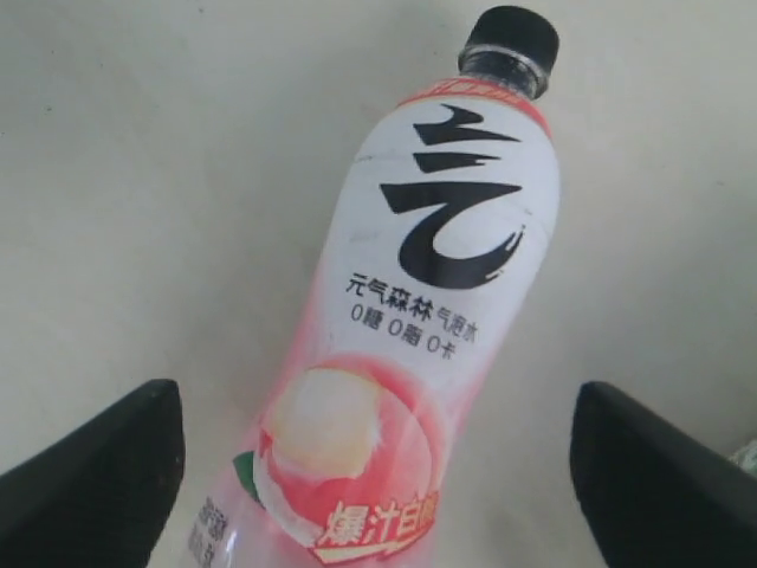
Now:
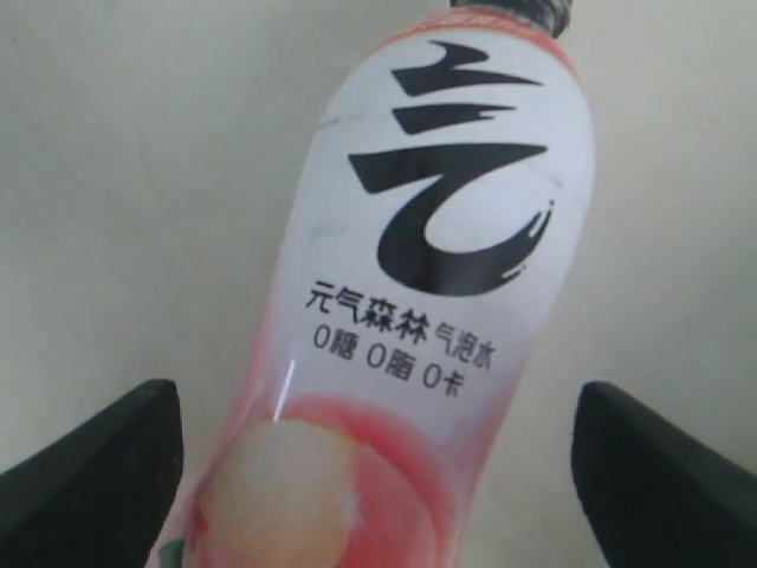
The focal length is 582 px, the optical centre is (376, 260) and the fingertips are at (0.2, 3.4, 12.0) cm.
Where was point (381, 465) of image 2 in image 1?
[396, 404]
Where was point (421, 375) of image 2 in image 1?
[426, 343]
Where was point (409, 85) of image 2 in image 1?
[425, 137]
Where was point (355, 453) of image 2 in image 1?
[378, 395]
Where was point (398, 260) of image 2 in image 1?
[413, 262]
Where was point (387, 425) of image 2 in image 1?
[401, 376]
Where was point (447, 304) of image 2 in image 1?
[446, 294]
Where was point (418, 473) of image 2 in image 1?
[421, 411]
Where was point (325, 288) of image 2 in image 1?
[360, 278]
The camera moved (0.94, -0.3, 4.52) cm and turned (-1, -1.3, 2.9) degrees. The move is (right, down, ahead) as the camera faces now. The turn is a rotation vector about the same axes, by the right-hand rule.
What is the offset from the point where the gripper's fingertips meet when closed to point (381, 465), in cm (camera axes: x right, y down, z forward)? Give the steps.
Match in image 1: (396, 404)
Lens distortion: small
With the camera's turn undone = (396, 404) rotated by (1, 1.3, -2.9) degrees = (416, 392)
Shift in y = 392 − 465 = -73 px
Pixels from centre = 392 − 260 = 132 px
Depth = (focal length × move down − pixels from centre × move ahead) / shift = (582 × (-0.3) − 132 × 4.52) / (-73) = (-174.6 − 596.64) / (-73) = -771.24 / (-73) = 10.6 cm
Right of the camera = (x − centre x) × depth / focal length = (381 − 376) × 10.6 / 582 = 0.1 cm
Down from the camera = (y − centre y) × depth / focal length = (465 − 260) × 10.6 / 582 = 3.7 cm
Offset = (right, down, depth) − fingertips = (0.1, 3.7, 10.6) − (0.2, 3.4, 12.0) = (-0.1, 0.3, -1.4) cm
Between the fingers? yes
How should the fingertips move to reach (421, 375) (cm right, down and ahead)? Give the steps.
Match in image 1: (426, 343)
Lens distortion: small
With the camera's turn undone = (426, 343) rotated by (1, 1.3, -2.9) degrees = (443, 330)
Shift in y = 330 − 375 = -45 px
Pixels from centre = 330 − 260 = 70 px
Depth = (focal length × move down − pixels from centre × move ahead) / shift = (582 × (-0.3) − 70 × 4.52) / (-45) = (-174.6 − 316.4) / (-45) = -491 / (-45) = 10.9 cm
Right of the camera = (x − centre x) × depth / focal length = (421 − 376) × 10.9 / 582 = 0.8 cm
Down from the camera = (y − centre y) × depth / focal length = (375 − 260) × 10.9 / 582 = 2.2 cm
Offset = (right, down, depth) − fingertips = (0.8, 2.2, 10.9) − (0.2, 3.4, 12.0) = (0.6, -1.2, -1.1) cm
Between the fingers? maybe
